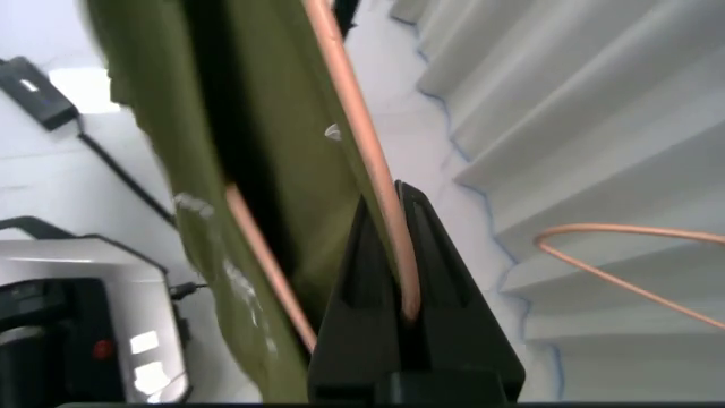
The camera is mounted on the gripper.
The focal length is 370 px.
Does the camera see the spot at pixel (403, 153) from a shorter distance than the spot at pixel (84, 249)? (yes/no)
no

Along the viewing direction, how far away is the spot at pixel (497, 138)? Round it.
125 cm

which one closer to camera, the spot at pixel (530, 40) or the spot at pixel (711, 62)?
the spot at pixel (711, 62)

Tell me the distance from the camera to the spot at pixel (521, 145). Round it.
114 cm

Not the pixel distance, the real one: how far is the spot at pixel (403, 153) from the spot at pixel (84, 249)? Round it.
99 cm

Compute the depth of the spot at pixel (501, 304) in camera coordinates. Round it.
124 cm

